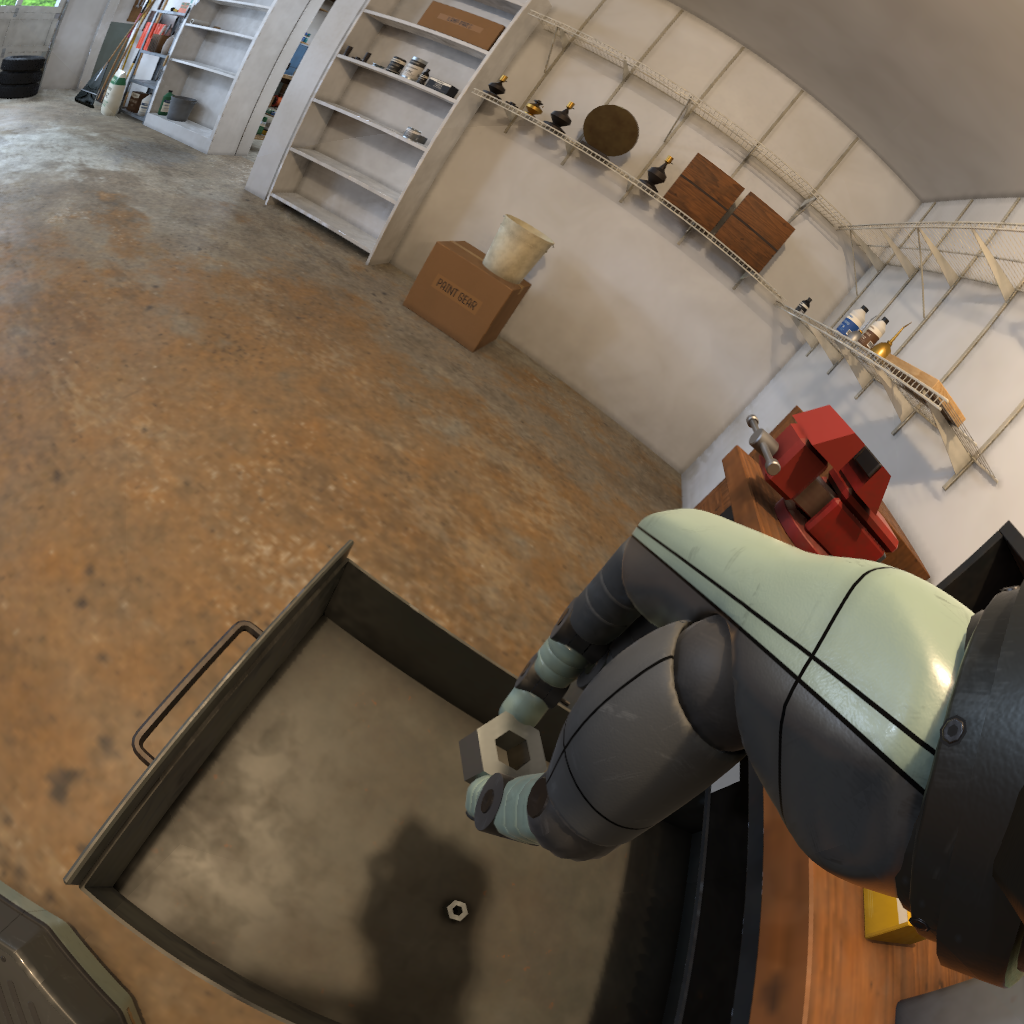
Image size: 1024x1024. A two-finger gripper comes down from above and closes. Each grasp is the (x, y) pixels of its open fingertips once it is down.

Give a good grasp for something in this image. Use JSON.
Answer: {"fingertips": [[452, 888], [453, 932]]}

